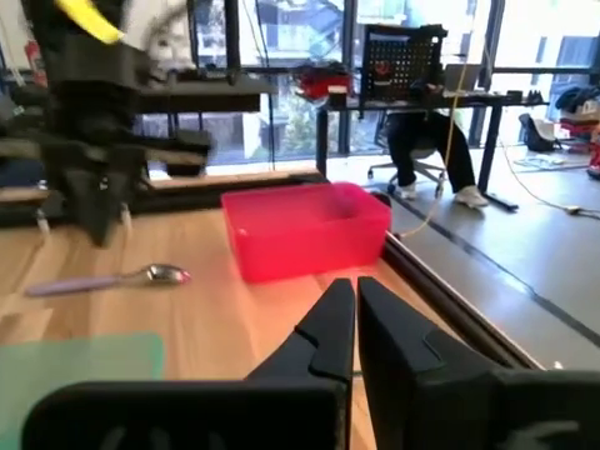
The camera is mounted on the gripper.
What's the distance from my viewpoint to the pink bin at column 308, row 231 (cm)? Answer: 43.9 centimetres
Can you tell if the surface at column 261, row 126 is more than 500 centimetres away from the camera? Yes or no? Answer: no
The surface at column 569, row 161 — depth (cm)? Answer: 394.9 centimetres
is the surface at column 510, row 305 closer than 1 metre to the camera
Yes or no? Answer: no
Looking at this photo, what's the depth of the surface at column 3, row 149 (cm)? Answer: 29.2 centimetres
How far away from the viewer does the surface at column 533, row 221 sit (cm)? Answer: 269.2 centimetres
